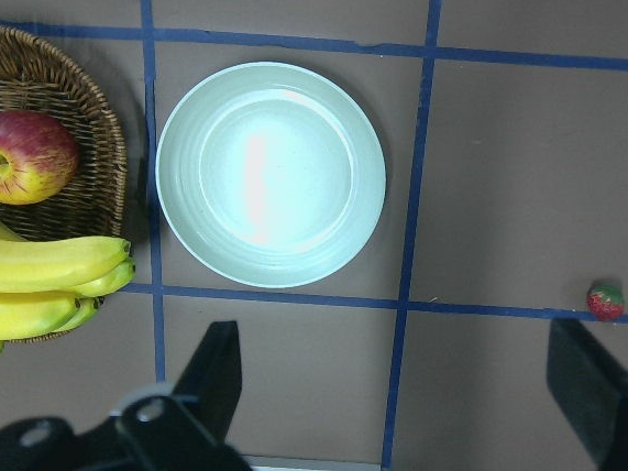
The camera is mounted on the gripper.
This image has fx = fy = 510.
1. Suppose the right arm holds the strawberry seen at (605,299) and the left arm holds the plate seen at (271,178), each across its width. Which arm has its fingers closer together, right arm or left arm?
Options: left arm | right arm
right arm
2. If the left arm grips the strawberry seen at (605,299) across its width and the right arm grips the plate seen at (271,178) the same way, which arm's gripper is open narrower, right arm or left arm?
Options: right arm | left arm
left arm
